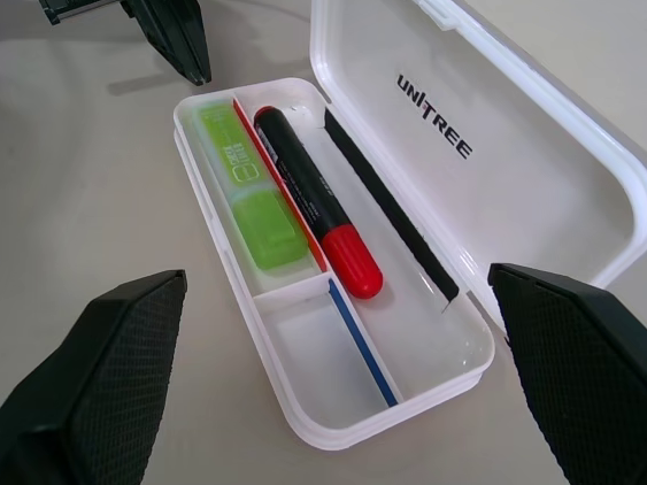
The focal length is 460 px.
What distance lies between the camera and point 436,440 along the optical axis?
0.571 feet

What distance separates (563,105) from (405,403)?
11.3 cm

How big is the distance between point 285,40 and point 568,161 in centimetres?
25.8

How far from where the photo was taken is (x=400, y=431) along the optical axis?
17.6cm

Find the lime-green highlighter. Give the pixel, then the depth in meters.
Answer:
(245, 186), 0.235 meters

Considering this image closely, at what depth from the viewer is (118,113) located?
277 mm

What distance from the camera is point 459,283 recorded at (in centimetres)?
21.4

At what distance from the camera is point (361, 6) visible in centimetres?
23.6

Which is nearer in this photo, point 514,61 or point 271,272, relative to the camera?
point 514,61

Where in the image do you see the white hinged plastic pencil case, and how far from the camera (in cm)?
(362, 420), 17.8 cm

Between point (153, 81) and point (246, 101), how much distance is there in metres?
0.07

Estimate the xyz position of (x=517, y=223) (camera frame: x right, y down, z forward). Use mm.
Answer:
(75, -7, 177)

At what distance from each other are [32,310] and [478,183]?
0.665 ft

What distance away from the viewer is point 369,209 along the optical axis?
0.24 meters

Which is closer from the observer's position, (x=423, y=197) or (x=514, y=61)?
(x=514, y=61)

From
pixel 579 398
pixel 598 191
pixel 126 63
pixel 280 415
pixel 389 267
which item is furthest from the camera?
pixel 126 63

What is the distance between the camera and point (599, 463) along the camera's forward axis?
6.7 cm

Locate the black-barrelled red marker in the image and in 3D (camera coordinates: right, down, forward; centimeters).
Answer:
[314, 201], at (-0.5, -2.0, 22.6)

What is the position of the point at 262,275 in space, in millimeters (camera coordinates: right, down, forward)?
(-30, 16, 219)

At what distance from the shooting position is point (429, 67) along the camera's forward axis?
0.642ft
